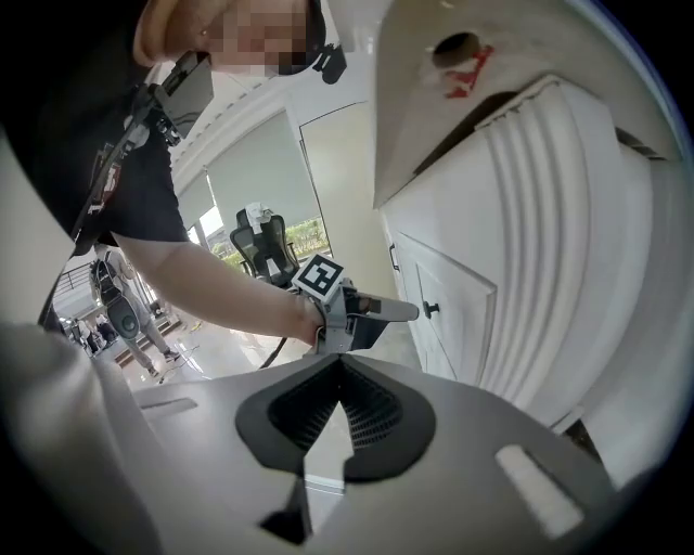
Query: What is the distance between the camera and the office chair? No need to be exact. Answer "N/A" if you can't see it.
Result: Relative to the camera, the office chair sits at a depth of 1.4 meters.
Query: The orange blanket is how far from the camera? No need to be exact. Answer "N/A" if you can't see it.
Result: N/A
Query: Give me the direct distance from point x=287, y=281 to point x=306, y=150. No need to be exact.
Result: Point x=306, y=150 lies at a distance from point x=287, y=281 of about 1.3 meters.
